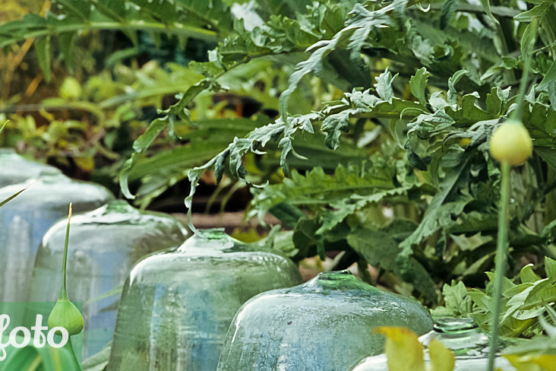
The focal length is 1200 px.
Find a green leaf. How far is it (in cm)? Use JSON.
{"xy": [404, 357], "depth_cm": 145.4}
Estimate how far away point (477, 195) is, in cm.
294.4
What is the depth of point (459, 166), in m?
2.73
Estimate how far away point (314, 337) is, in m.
2.17
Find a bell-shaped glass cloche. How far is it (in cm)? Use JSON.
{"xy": [295, 362], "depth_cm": 215.5}
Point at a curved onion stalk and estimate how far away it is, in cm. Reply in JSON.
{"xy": [499, 290], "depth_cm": 133.2}
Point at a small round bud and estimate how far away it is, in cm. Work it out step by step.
Pixel: (511, 143)
Edge pixels: (509, 120), (513, 165)
Size in pixels = √((513 − 509)² + (165 − 120)²) = 45 px
Real size ≈ 4.7 cm
Depth = focal length × real size / size in pixels = 1200 × 4.7 / 45 = 125.3 cm
